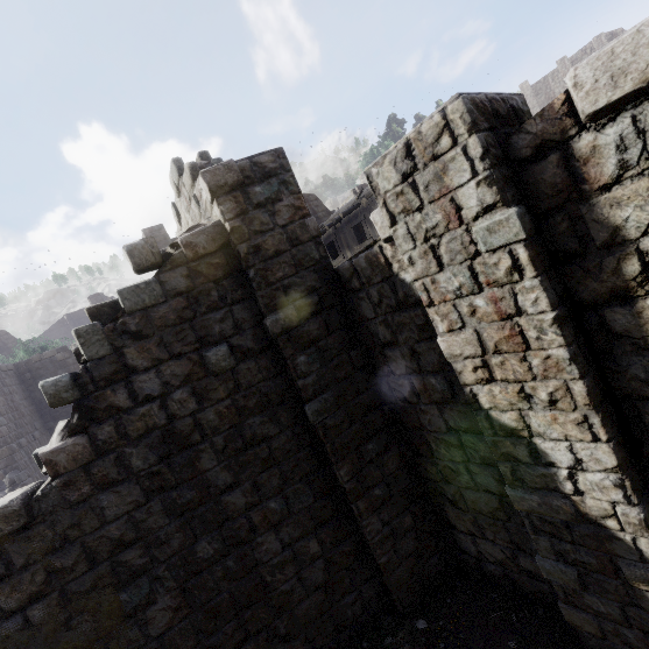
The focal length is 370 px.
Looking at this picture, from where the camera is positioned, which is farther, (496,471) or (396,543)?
(396,543)

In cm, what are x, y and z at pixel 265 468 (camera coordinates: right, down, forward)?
(-90, 219, 560)

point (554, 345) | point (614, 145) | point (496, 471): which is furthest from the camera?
point (496, 471)

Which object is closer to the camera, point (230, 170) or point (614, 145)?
point (614, 145)

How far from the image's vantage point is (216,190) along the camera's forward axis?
17.7 ft

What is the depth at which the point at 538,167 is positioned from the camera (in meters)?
3.24

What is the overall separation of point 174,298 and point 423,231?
11.7 feet

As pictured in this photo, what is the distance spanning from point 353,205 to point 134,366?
1426 cm

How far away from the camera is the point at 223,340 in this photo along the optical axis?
5561 mm

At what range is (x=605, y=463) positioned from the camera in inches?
131

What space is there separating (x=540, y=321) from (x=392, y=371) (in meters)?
2.63

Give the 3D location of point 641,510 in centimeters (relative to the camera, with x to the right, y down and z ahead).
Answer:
(290, 171, 323)

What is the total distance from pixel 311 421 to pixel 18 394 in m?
20.6

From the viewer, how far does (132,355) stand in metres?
5.16

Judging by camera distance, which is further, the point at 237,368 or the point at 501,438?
the point at 237,368

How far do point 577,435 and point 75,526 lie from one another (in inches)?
233

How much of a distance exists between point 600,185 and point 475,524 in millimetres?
4934

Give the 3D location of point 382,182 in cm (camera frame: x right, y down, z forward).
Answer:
(63, -151, 403)

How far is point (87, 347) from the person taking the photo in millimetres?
4967

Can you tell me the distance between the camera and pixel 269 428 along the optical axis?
5670mm

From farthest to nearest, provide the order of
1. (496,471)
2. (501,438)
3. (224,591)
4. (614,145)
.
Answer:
(224,591), (496,471), (501,438), (614,145)

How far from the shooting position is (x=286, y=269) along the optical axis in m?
5.67

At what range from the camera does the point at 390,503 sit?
5932mm
